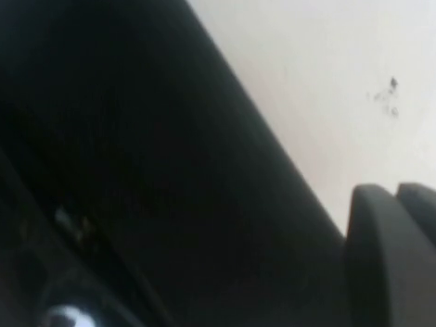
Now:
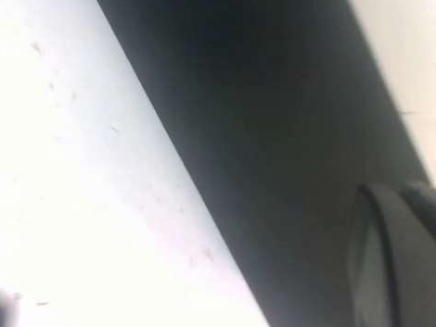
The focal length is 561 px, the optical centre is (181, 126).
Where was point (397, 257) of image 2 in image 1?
on the gripper
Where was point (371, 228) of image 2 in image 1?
on the gripper
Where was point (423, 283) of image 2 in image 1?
on the gripper
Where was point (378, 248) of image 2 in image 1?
on the gripper
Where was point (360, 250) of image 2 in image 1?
on the gripper
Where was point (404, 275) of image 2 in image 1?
on the gripper
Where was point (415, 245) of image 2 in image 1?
on the gripper
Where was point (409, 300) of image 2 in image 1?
on the gripper
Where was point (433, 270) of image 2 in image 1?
on the gripper
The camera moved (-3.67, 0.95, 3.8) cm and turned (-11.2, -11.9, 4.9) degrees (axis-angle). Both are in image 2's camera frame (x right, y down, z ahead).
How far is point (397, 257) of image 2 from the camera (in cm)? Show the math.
Same point in image 1: it moves with the camera, so can't triangulate
Estimated depth: about 8.6 cm
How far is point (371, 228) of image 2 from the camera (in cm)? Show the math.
Same point in image 1: it moves with the camera, so can't triangulate
Estimated depth: about 10.3 cm
